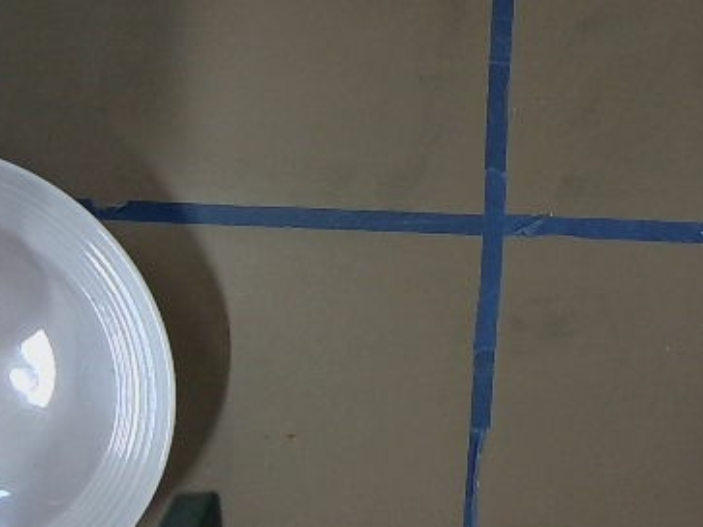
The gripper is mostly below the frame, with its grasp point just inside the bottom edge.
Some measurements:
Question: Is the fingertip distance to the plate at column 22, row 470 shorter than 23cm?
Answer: no

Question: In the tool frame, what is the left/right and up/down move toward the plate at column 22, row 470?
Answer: left 20.8cm and down 11.1cm

